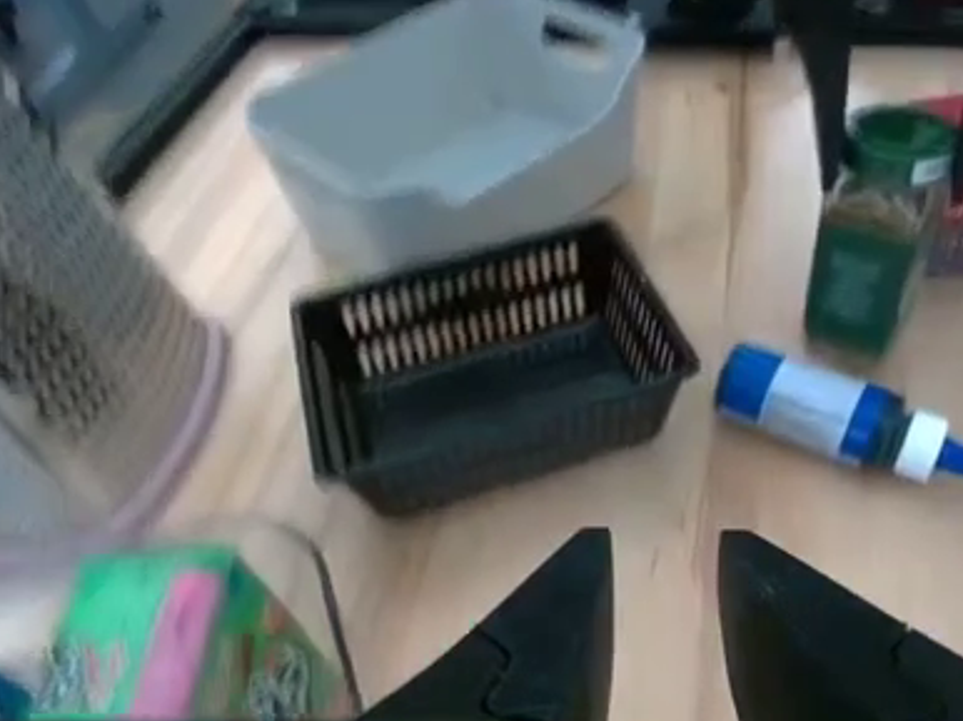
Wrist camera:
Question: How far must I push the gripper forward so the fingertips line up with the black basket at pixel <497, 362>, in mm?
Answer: About 297 mm.

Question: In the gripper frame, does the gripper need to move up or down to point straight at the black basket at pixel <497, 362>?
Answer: Down.

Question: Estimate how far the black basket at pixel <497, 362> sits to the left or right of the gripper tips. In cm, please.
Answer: 6.0 cm left.

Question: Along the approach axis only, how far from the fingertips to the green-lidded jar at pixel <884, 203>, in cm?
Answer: About 23.8 cm.

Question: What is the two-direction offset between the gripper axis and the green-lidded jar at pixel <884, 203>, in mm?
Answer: 105 mm right and 31 mm up.

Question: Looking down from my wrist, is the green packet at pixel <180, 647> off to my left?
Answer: Yep.

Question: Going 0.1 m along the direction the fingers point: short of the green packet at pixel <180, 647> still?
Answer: Nope.

